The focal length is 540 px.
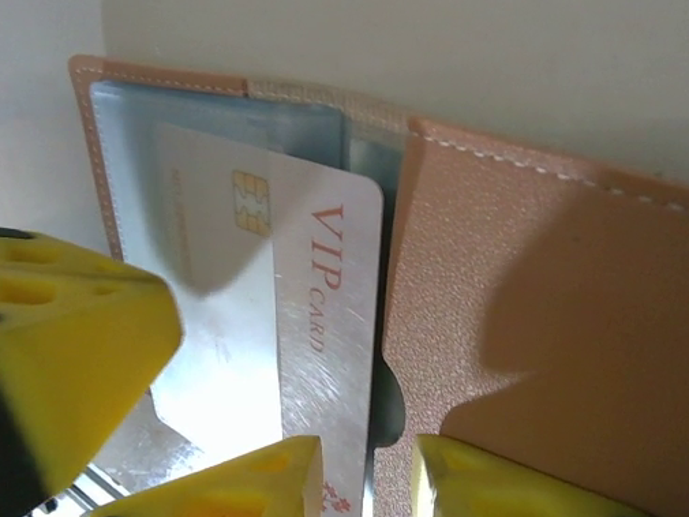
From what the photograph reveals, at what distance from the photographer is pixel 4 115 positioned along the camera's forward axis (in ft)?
0.597

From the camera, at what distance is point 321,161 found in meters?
0.091

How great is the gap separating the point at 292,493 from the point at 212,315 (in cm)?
6.1

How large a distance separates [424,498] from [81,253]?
9.3cm

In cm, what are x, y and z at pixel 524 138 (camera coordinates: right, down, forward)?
(2.6, -1.8, 7.8)

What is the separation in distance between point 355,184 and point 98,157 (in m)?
0.089

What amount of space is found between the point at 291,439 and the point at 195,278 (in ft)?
0.166

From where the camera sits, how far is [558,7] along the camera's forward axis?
0.070 meters

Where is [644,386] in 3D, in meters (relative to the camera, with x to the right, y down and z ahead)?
(0.036, 0.015, 0.063)

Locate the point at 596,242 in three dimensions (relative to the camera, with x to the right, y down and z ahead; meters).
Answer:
(0.030, -0.002, 0.062)

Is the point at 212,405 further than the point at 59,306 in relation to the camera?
Yes

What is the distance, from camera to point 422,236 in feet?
0.257

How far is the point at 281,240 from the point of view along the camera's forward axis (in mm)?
98

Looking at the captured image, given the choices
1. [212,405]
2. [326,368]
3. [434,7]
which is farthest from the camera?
[212,405]

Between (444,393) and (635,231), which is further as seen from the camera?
(444,393)

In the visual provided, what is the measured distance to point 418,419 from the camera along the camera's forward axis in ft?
0.298

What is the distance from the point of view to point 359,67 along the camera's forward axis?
0.300ft

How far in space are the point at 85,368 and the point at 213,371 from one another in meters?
0.035

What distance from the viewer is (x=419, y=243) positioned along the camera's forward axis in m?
0.079

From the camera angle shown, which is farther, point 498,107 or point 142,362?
point 142,362

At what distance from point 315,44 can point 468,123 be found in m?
0.032

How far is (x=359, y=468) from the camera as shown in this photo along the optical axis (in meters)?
0.106

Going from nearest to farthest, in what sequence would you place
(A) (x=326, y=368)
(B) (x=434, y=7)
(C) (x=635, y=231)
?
(C) (x=635, y=231) < (B) (x=434, y=7) < (A) (x=326, y=368)
